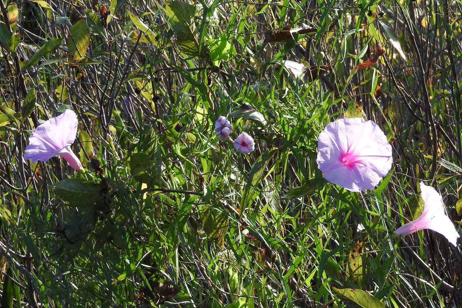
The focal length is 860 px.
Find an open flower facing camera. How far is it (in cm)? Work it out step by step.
Position in the image: (353, 154)
Endpoints: (321, 132), (386, 174)
Size in the image = √((386 − 321)² + (174 − 132)²) = 77 px
Physical size ≈ 7.0 cm
Depth = focal length × physical size ÷ size in the image = 860 × 7.0 ÷ 77 = 78.2 cm
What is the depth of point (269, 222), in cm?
90.6
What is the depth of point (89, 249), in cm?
84.8
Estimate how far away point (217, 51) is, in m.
0.86
